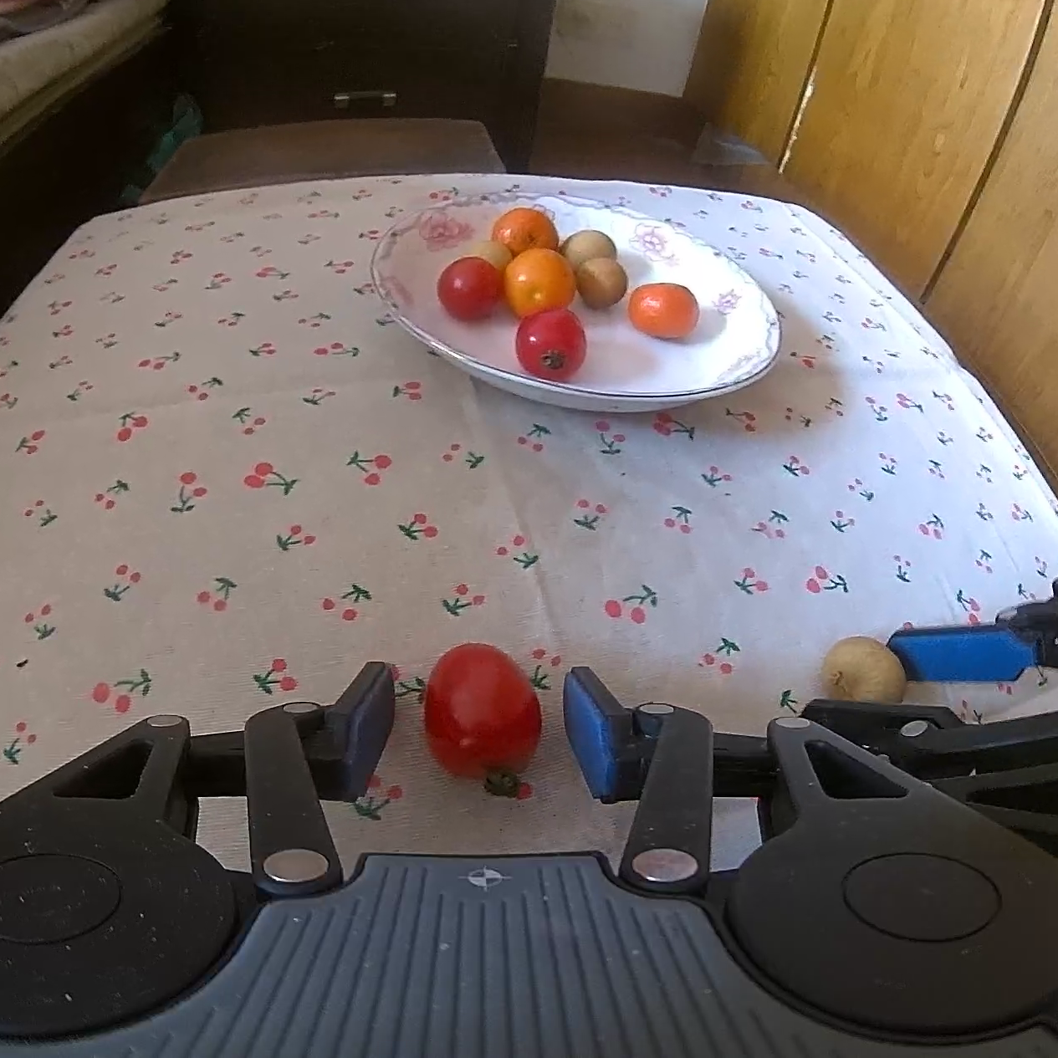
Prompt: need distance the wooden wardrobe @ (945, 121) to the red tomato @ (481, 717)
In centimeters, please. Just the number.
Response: 95.7

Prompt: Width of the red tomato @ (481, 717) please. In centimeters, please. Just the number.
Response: 2.9

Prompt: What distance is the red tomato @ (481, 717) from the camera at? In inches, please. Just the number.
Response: 5.3

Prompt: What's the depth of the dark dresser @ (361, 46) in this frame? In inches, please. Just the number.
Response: 27.4

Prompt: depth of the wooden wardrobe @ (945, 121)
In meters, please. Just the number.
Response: 0.529

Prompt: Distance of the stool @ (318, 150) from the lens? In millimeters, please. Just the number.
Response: 418

